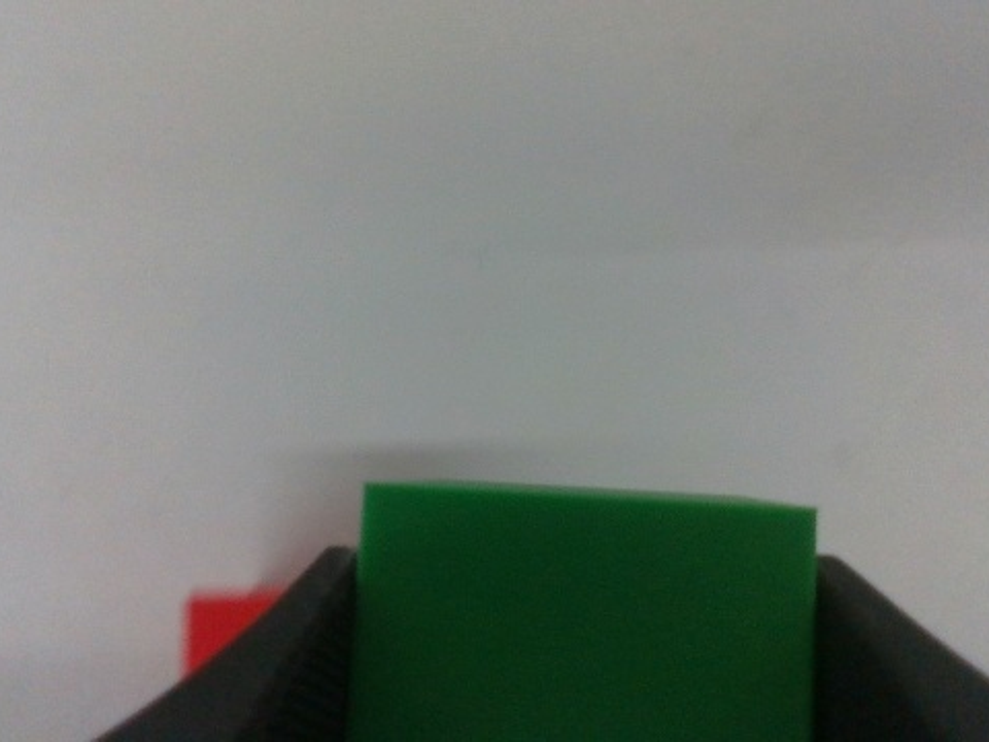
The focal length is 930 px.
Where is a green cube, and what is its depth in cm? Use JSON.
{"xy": [584, 615], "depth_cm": 10.4}
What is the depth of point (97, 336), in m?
0.322
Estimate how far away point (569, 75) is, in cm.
33.8
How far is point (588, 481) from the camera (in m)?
0.297
